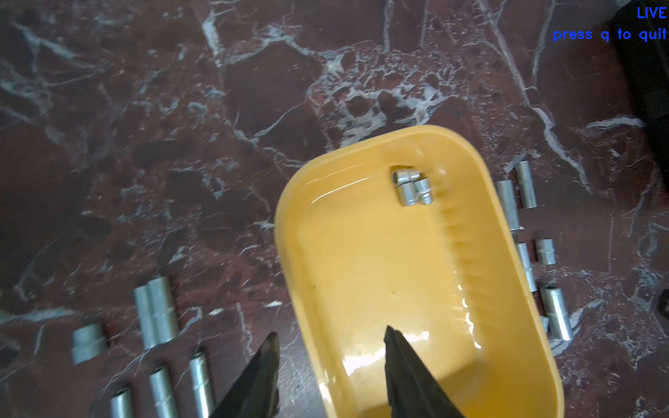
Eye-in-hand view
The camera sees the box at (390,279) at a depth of 225 millimetres.
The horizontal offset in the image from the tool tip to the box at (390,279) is 55 millimetres right.
